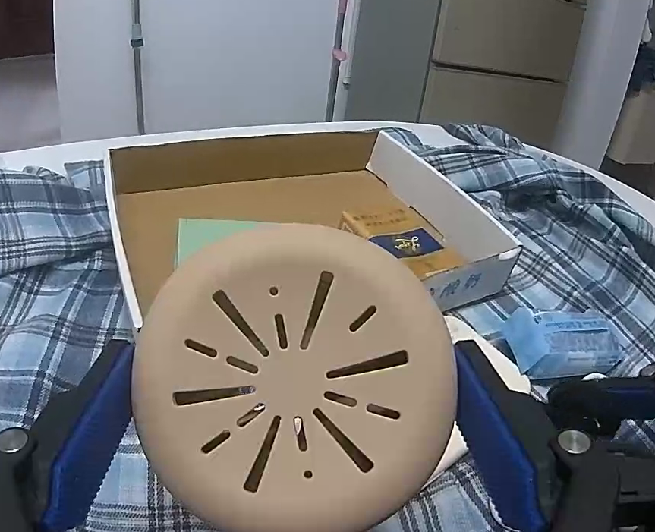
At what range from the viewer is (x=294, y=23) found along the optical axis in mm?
1302

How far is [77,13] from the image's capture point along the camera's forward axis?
1.034 meters

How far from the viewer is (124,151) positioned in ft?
1.013

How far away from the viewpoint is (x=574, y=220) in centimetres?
38.2

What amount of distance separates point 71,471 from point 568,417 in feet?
0.637

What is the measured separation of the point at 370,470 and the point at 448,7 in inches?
43.48

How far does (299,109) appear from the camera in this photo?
149.3cm

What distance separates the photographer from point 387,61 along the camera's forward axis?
1.243 m

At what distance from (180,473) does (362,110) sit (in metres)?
1.453

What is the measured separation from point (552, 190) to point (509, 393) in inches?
14.21

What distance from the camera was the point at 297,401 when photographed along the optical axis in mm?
104

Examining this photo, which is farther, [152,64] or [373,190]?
[152,64]

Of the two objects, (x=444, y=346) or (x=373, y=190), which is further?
(x=373, y=190)

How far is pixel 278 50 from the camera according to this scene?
133.8 centimetres

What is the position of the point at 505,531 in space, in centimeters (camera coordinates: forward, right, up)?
(17.2, 8.0, -11.9)

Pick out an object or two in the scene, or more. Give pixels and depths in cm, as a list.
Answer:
- round tan soft disc (293, 384): 10.6 cm

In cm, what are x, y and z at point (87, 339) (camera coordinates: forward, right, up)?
(22.7, -12.8, -4.2)

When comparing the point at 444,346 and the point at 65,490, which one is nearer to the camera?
the point at 65,490
